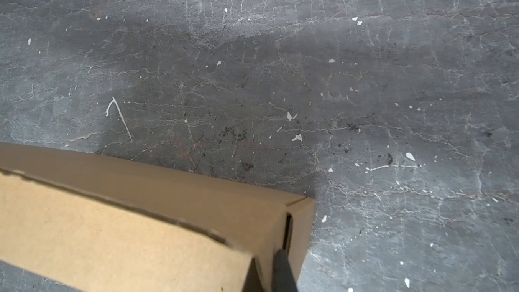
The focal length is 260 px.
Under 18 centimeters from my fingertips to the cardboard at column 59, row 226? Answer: yes
